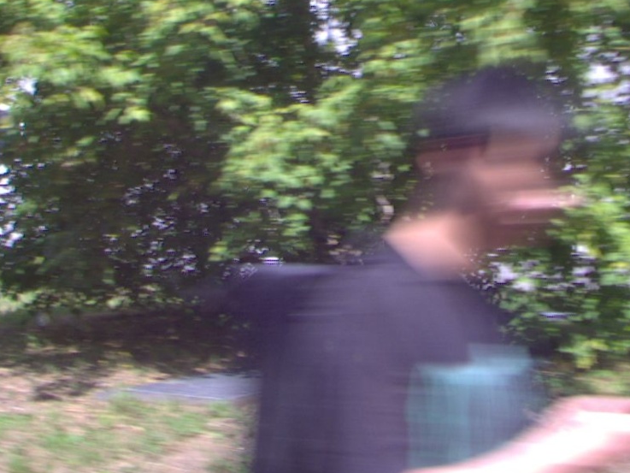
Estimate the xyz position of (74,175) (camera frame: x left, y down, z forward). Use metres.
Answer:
(1.62, -0.39, 5.63)

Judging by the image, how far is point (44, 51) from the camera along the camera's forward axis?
3.46 meters

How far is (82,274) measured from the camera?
5.23m

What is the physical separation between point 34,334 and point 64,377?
2.58m

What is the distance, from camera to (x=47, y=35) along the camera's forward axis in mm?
3609

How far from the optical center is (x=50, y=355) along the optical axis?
233 inches

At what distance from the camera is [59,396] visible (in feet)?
14.3

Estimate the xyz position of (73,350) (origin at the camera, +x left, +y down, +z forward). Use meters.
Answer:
(1.80, 0.82, 6.16)

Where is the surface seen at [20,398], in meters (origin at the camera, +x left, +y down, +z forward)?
(1.54, 0.81, 4.31)

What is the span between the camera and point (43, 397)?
4.33 metres

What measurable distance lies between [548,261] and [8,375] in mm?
4191

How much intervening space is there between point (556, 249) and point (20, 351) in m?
4.96

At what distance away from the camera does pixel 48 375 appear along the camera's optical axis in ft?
16.2

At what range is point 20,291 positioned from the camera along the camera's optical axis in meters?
6.80

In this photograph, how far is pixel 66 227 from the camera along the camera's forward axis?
19.8 ft
